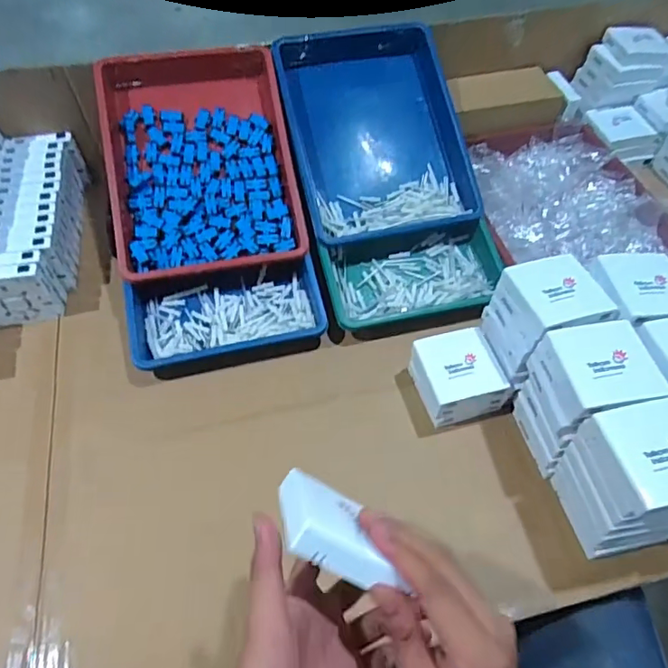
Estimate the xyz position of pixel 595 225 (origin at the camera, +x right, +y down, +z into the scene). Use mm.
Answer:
(375, -156, 728)

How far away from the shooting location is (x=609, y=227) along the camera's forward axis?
2.365 feet

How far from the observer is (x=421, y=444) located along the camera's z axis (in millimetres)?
587

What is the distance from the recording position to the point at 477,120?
0.78 m

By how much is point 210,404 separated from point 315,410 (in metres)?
0.13

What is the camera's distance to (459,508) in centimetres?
54.5

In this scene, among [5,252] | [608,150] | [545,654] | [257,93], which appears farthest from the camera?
[608,150]

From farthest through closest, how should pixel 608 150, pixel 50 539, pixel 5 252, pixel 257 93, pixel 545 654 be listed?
pixel 608 150 > pixel 257 93 > pixel 5 252 > pixel 50 539 > pixel 545 654

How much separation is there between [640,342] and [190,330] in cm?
50.1

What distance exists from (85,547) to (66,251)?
1.269ft

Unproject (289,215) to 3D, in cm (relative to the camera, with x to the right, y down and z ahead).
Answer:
(-6.0, -16.0, 68.2)

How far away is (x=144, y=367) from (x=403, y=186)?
16.82 inches

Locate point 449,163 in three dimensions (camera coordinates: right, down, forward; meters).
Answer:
(0.168, -0.249, 0.741)

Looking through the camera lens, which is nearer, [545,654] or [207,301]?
[545,654]

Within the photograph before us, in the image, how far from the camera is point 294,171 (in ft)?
2.23

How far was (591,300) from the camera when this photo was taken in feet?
1.69

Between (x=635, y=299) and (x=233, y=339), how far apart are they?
1.477ft

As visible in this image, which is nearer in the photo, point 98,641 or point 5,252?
point 98,641

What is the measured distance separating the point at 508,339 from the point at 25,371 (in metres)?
0.58

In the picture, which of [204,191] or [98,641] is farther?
[204,191]

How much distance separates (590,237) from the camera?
719 mm

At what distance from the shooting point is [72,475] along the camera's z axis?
21.63 inches

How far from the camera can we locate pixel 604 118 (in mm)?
839
